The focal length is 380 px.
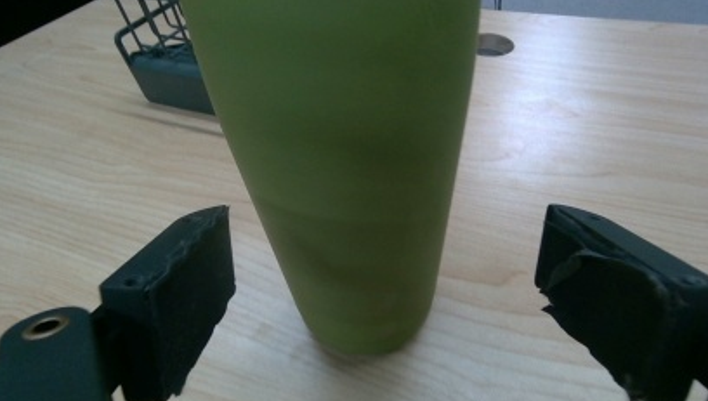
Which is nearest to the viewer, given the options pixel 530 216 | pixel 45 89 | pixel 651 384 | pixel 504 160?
pixel 651 384

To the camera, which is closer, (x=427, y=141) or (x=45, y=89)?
(x=427, y=141)

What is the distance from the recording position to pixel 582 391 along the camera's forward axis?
16.6cm

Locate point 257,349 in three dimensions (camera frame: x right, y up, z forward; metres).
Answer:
(-0.048, -0.075, 0.189)

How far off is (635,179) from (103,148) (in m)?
0.399

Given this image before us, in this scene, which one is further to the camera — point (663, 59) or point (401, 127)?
point (663, 59)

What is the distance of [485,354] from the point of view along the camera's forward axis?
180 millimetres

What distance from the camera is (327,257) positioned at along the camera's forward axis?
127 mm

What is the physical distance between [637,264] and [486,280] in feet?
0.474

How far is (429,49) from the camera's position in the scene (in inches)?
3.32

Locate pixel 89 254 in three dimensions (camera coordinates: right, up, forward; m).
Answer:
(-0.168, -0.034, 0.237)

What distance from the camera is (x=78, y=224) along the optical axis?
25.4 centimetres

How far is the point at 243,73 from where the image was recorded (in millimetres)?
88

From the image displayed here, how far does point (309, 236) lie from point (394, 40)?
66 millimetres

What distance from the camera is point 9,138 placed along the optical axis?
0.330m

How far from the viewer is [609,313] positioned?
7.2cm

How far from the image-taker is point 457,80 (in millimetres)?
97

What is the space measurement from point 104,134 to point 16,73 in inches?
7.65

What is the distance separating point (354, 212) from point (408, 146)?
0.084 ft

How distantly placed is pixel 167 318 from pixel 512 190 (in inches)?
9.02

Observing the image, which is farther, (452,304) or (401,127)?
(452,304)

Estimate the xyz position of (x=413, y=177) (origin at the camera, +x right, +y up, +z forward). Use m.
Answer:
(0.017, 0.006, 0.108)

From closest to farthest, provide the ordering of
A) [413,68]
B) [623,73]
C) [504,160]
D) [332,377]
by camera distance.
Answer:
1. [413,68]
2. [332,377]
3. [504,160]
4. [623,73]
